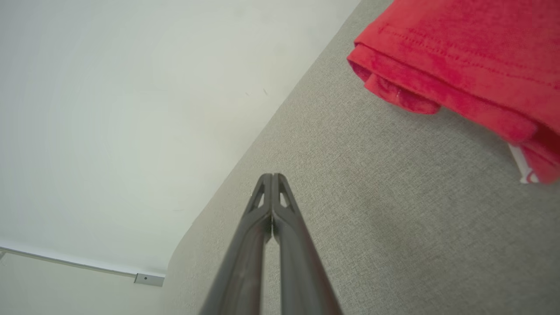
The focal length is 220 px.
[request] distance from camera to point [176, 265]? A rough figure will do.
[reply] 21 inches
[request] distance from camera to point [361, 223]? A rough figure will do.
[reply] 7 inches
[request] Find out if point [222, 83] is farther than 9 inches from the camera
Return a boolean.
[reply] true
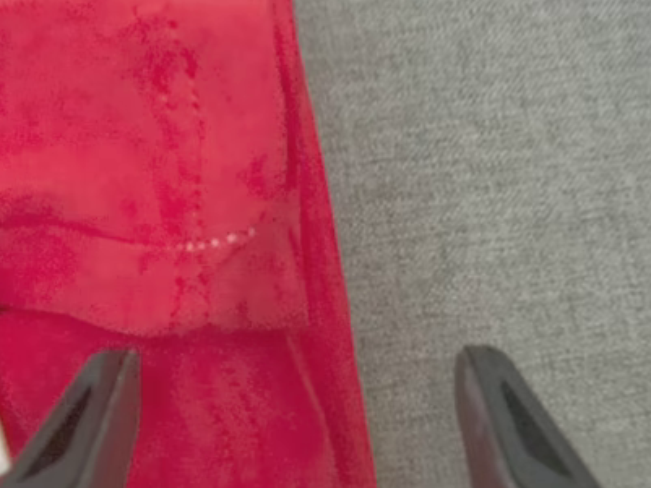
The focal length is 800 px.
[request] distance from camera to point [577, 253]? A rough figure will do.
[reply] 5 inches
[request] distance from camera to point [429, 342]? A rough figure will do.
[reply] 5 inches
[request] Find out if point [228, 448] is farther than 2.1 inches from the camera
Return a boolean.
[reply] true
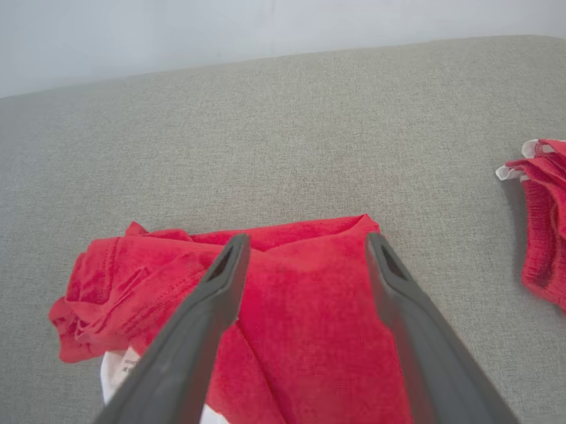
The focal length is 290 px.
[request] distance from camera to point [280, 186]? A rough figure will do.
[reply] 10 inches
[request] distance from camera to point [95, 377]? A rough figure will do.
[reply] 9 inches
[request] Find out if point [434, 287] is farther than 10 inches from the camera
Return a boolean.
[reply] false
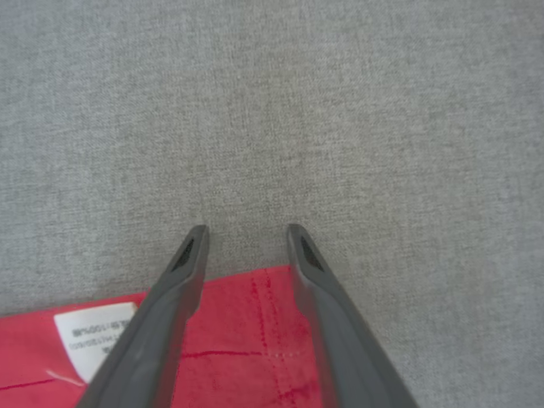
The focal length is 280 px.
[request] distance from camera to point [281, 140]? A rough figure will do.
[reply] 4 inches
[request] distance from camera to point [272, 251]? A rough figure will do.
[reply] 4 inches
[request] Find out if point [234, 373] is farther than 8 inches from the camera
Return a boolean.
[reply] false
